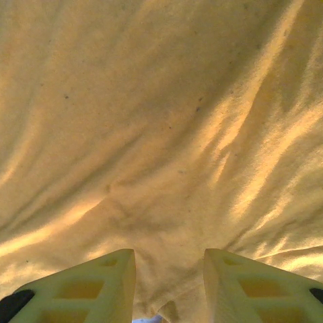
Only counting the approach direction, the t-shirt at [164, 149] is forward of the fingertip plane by 10.3 cm.
